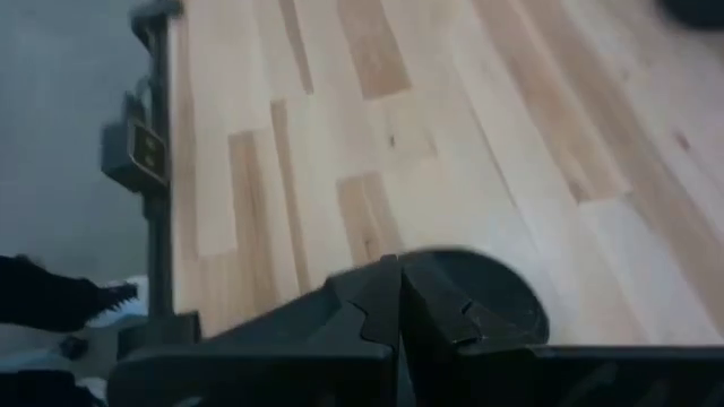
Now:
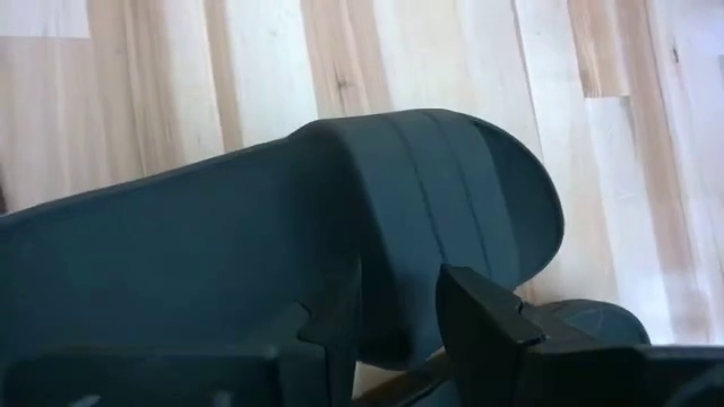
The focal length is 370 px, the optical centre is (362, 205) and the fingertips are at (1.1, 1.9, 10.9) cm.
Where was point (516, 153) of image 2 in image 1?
[490, 267]
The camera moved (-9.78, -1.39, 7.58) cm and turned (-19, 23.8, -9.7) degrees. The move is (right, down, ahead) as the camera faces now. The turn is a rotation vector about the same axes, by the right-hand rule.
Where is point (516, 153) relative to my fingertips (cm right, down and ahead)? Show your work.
In image 1: (490, 267)
Lens distortion: small
Without the rotation = (490, 267) rotated by (19, -23.8, 9.7) degrees = (329, 149)
Shift in x = 329 - 516 = -187 px
Pixels from centre = 329 - 362 = -33 px
Depth = (focal length * move right - pixels from centre * move ahead) / shift = (370 * (-9.78) - (-33) * 7.58) / (-187) = (-3618.6 - (-250.14)) / (-187) = -3368.46 / (-187) = 18.0 cm
Right of the camera = (x - centre x) * depth / focal length = (516 - 362) * 18.0 / 370 = 7.5 cm
Down from the camera = (y - centre y) * depth / focal length = (153 - 205) * 18.0 / 370 = -2.5 cm
From the fingertips = (right, down, depth) - fingertips = (7.5, -2.5, 18.0) - (1.1, 1.9, 10.9) = (6.4, -4.4, 7.1) cm
Between the fingers? no
